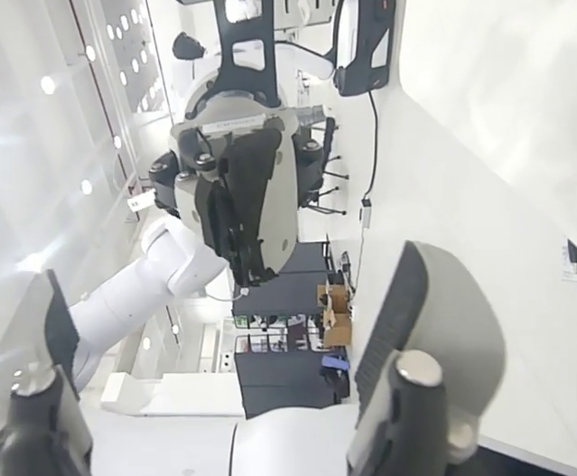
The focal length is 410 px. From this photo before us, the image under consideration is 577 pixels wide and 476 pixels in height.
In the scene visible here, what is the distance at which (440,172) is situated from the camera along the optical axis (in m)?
2.28

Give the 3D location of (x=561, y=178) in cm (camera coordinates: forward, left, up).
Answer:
(32.5, -18.6, 4.0)

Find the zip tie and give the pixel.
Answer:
[252, 276]

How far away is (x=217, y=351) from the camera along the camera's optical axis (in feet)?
20.39

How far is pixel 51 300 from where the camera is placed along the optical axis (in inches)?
3.87

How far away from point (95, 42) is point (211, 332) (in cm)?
521.8

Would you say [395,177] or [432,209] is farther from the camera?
[395,177]

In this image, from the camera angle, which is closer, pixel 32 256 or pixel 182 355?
pixel 32 256

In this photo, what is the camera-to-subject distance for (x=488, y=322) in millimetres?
84

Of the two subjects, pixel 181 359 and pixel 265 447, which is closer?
pixel 265 447

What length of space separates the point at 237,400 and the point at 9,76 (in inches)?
214.49

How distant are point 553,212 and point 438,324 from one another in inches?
11.68

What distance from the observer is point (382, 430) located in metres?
0.07

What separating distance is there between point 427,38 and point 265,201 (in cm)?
49.5

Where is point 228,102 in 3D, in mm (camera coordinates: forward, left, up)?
(235, 38, 78)

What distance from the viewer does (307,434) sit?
0.39 m

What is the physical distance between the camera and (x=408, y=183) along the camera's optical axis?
2.78 metres

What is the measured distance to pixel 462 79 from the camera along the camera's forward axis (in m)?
0.46
